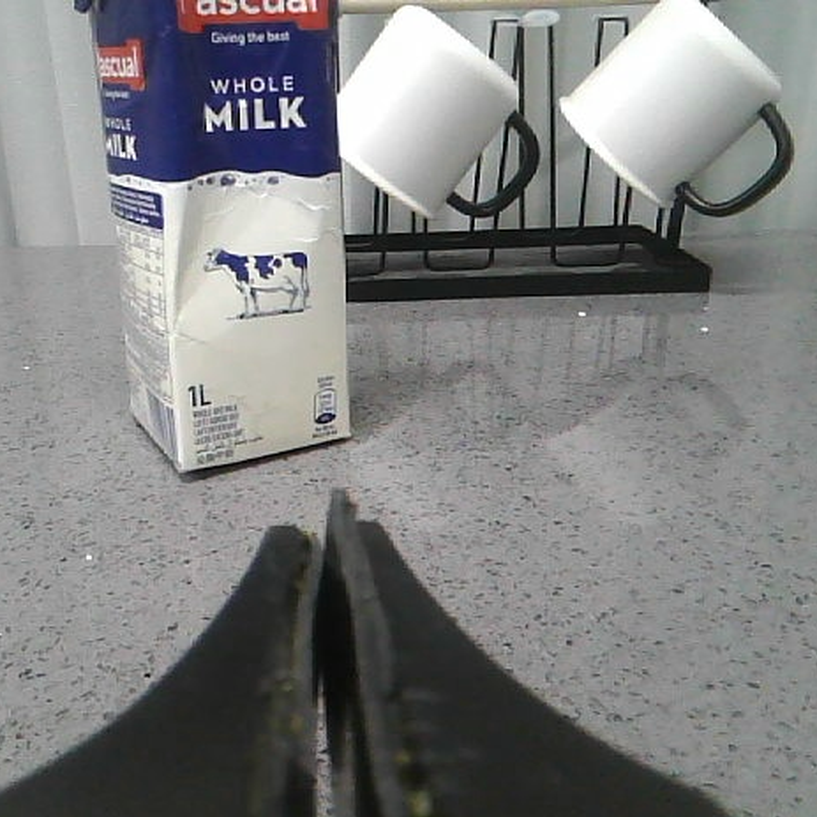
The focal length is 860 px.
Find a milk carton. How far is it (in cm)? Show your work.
Location: (226, 230)
Edges: (116, 236), (342, 230)
Span in the image = √((342 - 116)² + (236 - 230)²) = 226 px
True span ≈ 8.8 cm
Depth = focal length · true span / span in the image = 860 · 8.8 / 226 = 33.5 cm
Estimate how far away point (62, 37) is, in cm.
65.4
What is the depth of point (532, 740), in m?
0.067
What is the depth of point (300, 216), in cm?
31.3
